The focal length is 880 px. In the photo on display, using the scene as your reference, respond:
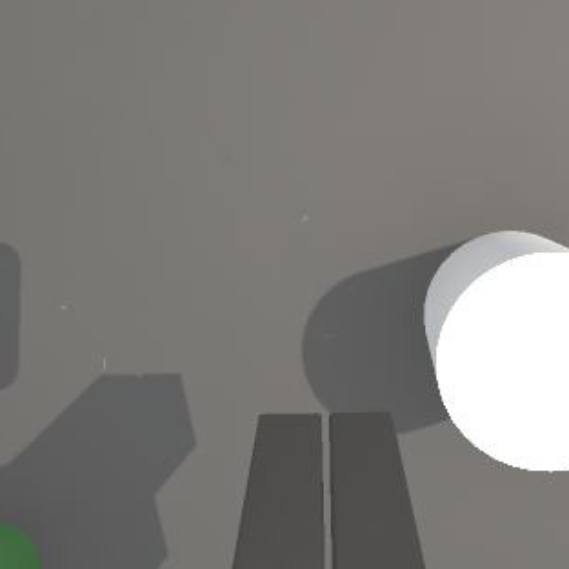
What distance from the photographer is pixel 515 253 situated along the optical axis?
0.505 feet

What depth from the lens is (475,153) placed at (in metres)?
0.196

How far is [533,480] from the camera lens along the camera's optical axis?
204mm

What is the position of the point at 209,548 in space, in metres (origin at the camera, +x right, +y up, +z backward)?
(-0.018, -0.065, -0.216)

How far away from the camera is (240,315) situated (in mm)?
207

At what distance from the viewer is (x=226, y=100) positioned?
201mm

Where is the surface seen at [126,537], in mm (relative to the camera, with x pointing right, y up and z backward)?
(-39, -63, -218)

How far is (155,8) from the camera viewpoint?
0.657 feet

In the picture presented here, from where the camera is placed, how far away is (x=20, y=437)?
0.218 meters

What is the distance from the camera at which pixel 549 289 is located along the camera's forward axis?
0.486 feet
